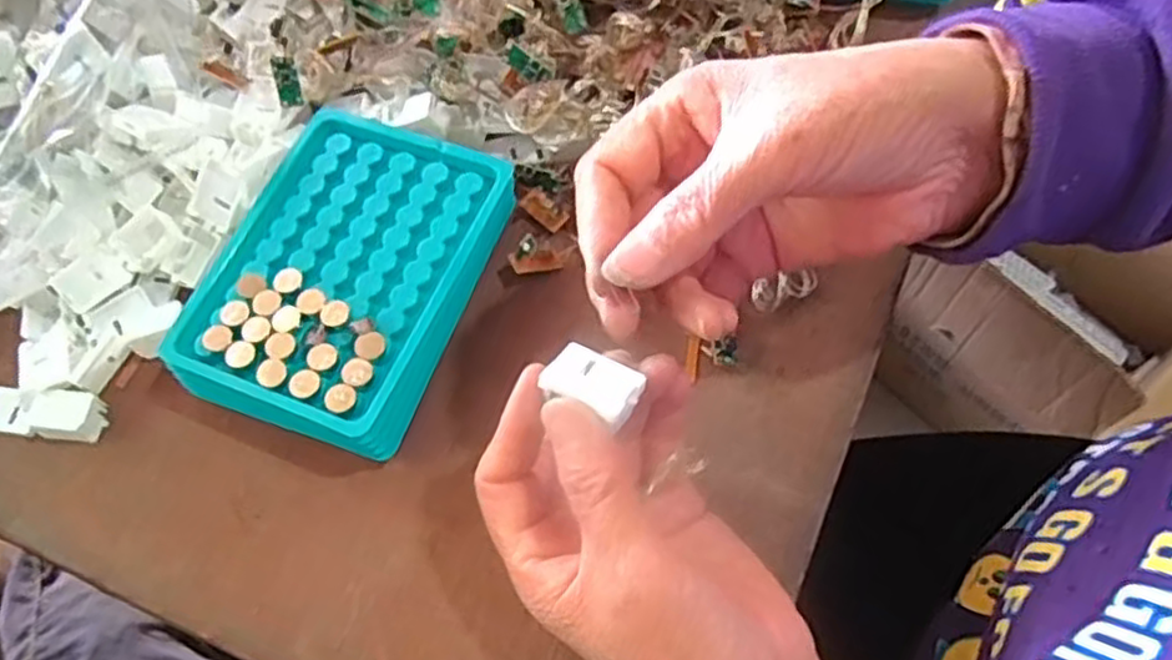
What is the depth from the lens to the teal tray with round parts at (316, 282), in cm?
32.9
